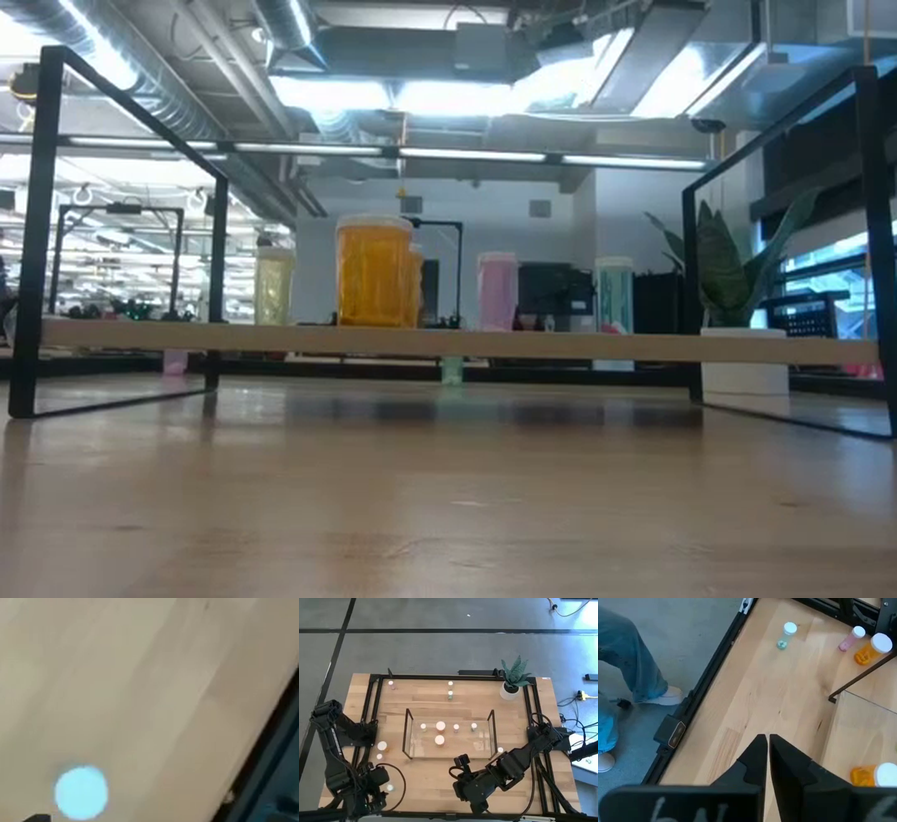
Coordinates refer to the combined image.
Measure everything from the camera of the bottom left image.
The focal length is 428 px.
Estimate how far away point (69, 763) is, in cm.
27.2
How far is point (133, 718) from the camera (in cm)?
27.7
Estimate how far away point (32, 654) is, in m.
0.26
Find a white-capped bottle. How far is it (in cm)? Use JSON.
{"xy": [82, 795], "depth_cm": 21.1}
